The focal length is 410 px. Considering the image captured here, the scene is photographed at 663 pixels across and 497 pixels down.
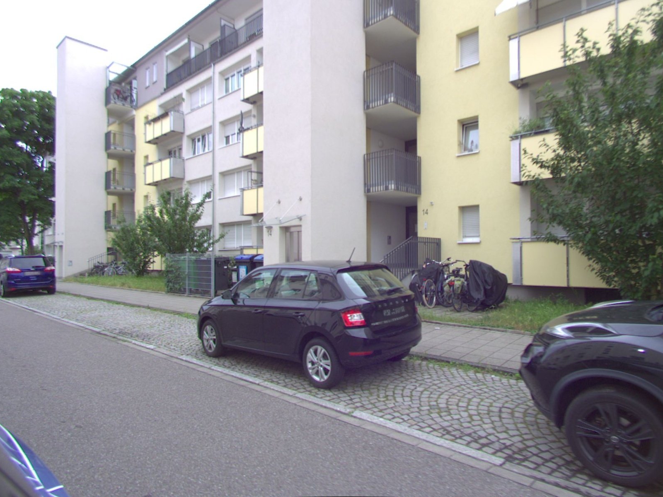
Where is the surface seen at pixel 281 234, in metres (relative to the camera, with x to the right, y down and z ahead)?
(-1.57, -0.44, 13.20)

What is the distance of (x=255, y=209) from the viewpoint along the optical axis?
19.5m

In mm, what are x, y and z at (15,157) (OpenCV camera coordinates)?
(-26979, -7611, 36528)

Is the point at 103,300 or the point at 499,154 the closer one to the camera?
the point at 499,154

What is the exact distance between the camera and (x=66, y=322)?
1019 centimetres

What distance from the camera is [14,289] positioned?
54.6ft

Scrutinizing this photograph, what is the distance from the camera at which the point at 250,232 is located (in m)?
21.6

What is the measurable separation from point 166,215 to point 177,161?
5.62 meters

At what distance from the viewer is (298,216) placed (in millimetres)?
12311

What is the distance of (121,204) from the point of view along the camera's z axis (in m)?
32.7

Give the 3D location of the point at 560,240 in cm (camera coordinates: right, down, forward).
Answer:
(592, -20, 1044)

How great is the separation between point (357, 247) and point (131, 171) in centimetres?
2610

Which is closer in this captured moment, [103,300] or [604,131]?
[604,131]

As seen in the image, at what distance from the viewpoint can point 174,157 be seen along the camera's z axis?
2561 cm

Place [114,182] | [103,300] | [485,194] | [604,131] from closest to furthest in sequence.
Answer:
[604,131], [485,194], [103,300], [114,182]

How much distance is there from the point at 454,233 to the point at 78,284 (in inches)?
805

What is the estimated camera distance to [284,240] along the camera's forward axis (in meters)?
13.2

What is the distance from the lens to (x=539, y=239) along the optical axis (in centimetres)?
1073

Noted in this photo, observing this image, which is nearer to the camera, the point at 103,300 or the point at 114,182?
the point at 103,300

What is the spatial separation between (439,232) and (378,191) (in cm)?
243

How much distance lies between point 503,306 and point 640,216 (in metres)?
3.32

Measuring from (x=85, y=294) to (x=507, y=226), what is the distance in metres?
16.2

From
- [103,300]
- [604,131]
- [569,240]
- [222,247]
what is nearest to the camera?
[604,131]
